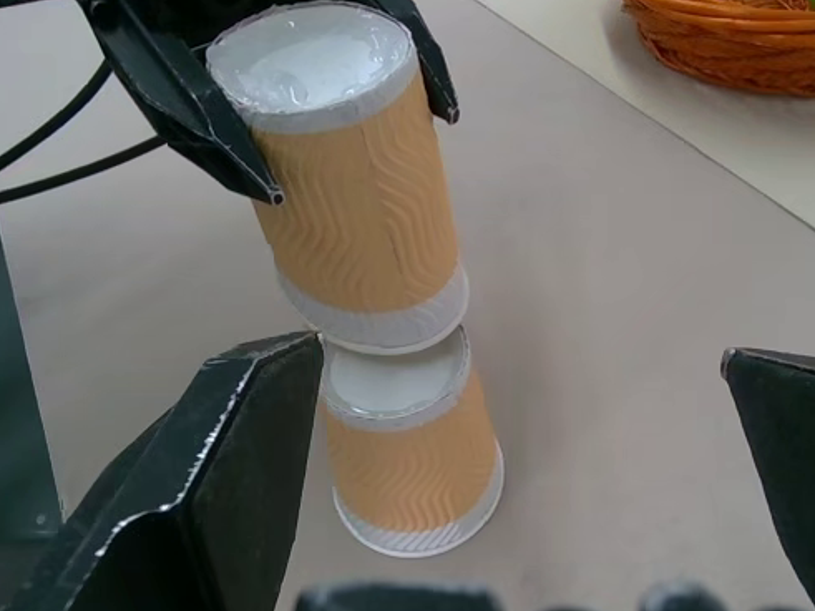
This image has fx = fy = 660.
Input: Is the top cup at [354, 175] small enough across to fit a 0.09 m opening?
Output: yep
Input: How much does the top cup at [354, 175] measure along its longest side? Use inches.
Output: Roughly 4 in at its longest.
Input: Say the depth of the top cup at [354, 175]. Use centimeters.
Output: It's 16 cm away.
